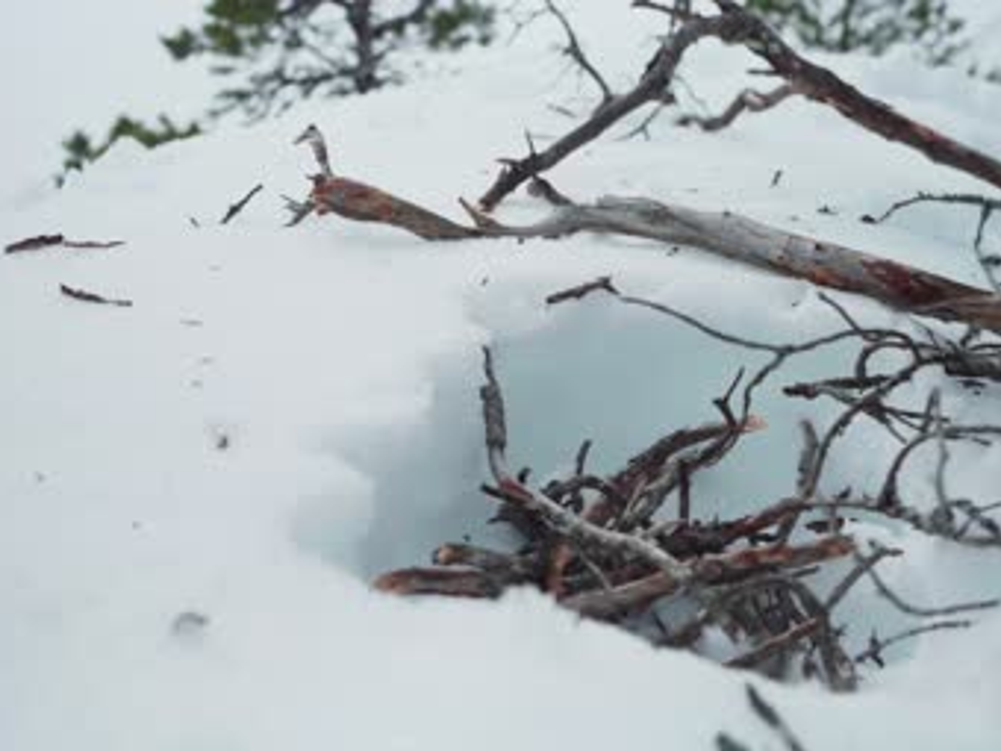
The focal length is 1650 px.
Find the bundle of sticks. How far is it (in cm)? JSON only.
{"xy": [652, 552], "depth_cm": 120.5}
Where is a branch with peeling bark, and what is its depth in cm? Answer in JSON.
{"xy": [690, 234], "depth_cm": 166.4}
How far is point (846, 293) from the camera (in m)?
1.57
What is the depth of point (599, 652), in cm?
111.8
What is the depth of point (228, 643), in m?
1.14
